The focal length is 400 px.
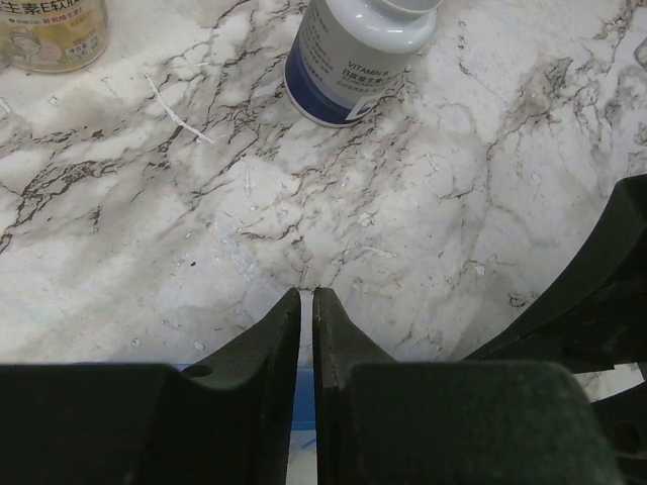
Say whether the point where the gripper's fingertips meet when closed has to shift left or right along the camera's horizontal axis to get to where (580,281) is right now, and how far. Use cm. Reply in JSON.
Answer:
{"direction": "right", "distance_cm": 9.6}

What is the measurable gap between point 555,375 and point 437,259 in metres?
0.183

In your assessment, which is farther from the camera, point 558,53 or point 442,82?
point 558,53

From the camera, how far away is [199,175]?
17.8cm

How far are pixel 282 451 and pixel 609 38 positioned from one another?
39.8 centimetres

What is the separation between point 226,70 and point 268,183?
61 mm

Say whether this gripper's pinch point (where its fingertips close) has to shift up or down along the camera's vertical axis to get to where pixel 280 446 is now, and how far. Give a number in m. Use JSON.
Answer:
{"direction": "down", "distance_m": 0.028}

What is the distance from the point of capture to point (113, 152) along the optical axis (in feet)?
0.548

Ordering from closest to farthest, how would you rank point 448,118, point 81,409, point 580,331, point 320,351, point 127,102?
point 81,409
point 320,351
point 580,331
point 127,102
point 448,118

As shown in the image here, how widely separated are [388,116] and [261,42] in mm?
78

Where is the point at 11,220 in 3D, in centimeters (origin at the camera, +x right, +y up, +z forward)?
(-12.0, 1.0, 14.8)

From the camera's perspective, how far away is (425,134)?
22.9 cm

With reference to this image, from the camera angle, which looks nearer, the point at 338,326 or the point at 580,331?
the point at 338,326

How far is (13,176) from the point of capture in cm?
15.2

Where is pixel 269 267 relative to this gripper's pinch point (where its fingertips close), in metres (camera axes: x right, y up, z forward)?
(-0.019, 0.010, 0.030)

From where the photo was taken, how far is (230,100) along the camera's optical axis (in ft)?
0.628

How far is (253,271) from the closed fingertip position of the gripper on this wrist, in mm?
38

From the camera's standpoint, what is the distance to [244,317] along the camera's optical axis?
0.170 metres

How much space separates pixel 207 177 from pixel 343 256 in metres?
0.073

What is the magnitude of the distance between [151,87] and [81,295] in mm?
97

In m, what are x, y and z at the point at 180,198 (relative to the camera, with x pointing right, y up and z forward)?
(-0.064, 0.022, 0.172)

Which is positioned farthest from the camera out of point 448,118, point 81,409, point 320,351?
point 448,118

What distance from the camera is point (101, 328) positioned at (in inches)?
5.93

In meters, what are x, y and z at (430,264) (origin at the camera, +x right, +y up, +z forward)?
(0.054, -0.009, 0.210)

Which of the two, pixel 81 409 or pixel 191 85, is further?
pixel 191 85

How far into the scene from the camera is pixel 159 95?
0.589 feet

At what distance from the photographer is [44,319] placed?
145mm
